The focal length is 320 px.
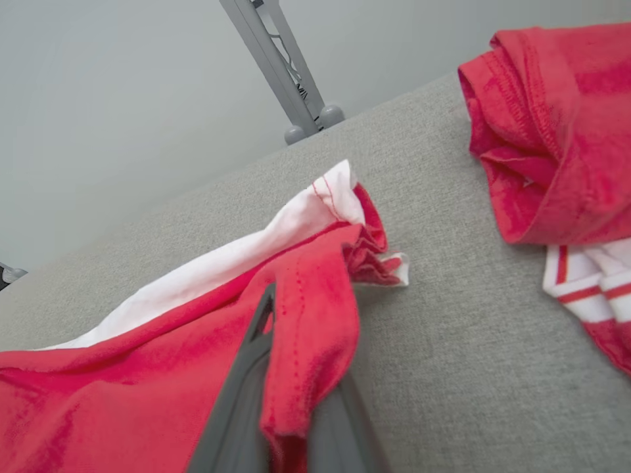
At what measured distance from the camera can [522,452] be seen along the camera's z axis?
0.107 meters

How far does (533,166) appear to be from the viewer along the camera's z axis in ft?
0.522

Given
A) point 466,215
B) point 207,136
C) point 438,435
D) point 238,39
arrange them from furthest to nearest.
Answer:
point 207,136, point 238,39, point 466,215, point 438,435

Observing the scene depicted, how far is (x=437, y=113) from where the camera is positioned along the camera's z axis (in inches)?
10.14

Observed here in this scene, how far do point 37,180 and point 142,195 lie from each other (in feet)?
0.788

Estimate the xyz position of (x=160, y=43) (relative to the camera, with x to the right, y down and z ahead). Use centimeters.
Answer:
(-24.4, -30.3, 50.3)

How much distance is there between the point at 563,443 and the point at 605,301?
0.176 ft

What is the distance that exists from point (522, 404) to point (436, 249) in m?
0.080

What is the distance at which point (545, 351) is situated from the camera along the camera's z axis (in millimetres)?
124

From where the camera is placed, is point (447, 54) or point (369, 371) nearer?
point (369, 371)

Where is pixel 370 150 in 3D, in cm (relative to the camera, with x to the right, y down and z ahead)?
(4.3, -6.7, 26.5)

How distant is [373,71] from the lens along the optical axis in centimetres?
54.3

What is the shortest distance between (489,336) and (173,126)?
62.4cm

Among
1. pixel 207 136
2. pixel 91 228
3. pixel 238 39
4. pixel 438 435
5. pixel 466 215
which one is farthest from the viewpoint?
pixel 91 228

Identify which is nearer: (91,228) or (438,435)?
(438,435)

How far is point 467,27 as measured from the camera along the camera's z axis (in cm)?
49.7

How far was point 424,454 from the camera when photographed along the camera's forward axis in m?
0.118

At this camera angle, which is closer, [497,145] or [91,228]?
[497,145]

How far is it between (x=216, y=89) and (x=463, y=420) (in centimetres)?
58.4

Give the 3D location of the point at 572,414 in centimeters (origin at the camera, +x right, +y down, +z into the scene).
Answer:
(8.6, 6.0, 10.9)

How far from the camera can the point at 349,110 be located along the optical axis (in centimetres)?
58.6

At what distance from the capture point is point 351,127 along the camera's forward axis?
30.3 centimetres

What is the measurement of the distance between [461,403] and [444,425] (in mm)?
11
